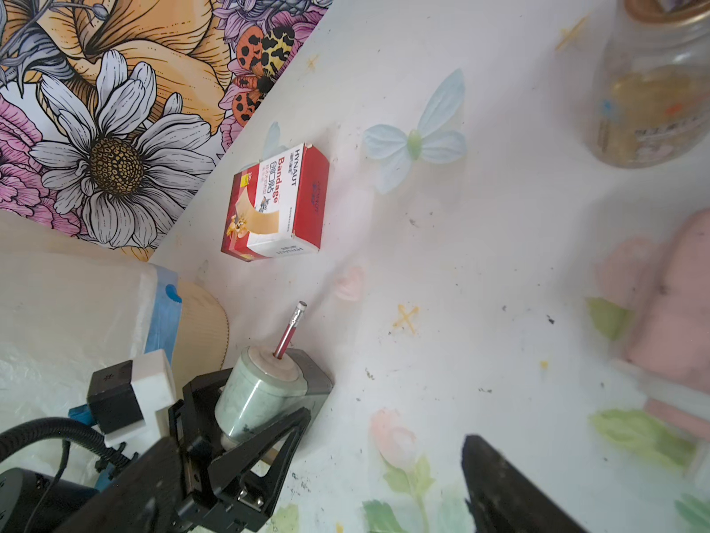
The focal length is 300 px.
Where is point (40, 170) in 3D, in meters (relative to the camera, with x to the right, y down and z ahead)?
(-0.492, -0.141, 0.413)

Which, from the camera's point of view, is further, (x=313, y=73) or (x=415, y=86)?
(x=313, y=73)

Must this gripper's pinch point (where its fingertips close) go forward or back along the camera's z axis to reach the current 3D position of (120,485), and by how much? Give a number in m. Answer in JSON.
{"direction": "back", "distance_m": 0.031}

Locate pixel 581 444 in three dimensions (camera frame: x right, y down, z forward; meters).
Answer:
(0.128, 0.096, 0.185)

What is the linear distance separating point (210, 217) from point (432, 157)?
1.251 ft

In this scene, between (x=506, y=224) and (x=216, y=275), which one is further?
(x=216, y=275)

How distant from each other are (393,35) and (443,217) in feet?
0.733

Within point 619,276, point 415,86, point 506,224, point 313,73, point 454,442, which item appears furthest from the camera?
point 313,73

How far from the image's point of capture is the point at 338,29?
16.31 inches

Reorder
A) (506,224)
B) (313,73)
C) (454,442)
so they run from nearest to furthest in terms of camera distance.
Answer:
1. (454,442)
2. (506,224)
3. (313,73)

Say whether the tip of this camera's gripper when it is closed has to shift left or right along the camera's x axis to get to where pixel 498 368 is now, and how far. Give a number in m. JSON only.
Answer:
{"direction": "right", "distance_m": 0.108}

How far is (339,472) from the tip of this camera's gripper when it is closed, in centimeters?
19.9

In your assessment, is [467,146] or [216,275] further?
[216,275]

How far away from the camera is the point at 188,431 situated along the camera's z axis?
22.0cm

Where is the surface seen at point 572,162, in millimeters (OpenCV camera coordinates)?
(146, -66, 226)

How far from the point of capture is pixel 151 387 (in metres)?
0.181

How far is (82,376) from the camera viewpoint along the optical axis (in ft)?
0.690

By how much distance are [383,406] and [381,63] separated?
34.0 centimetres

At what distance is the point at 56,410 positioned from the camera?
0.668 feet

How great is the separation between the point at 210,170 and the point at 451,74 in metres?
0.435

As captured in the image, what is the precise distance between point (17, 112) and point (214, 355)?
0.411 meters

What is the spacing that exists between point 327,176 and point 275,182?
0.061 m

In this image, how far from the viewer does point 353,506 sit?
0.794ft

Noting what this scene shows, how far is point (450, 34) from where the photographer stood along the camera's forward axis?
0.311 meters

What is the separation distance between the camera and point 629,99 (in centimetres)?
16.7

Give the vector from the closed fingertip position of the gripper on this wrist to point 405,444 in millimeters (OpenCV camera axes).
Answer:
(49, 75, 142)

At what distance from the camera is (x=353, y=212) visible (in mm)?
320
